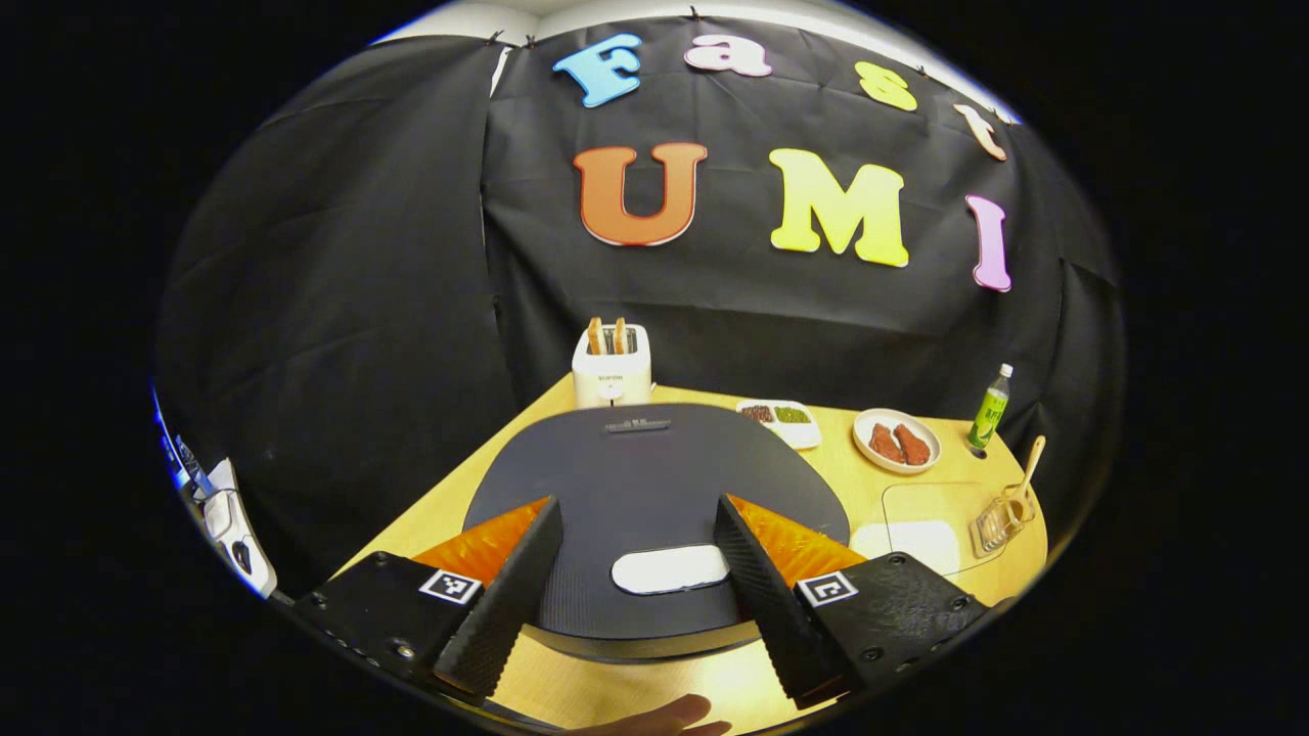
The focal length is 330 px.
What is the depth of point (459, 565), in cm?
7.2
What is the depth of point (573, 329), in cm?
82.0
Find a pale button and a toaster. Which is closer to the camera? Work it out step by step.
Pale button: at (670, 568), depth ≈ 11.5 cm
Toaster: at (612, 366), depth ≈ 47.1 cm
Depths: 11.5 < 47.1
Closer: pale button
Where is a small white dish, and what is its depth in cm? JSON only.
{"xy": [782, 419], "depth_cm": 58.5}
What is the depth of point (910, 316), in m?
0.603
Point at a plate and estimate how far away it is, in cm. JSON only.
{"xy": [897, 441], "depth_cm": 48.9}
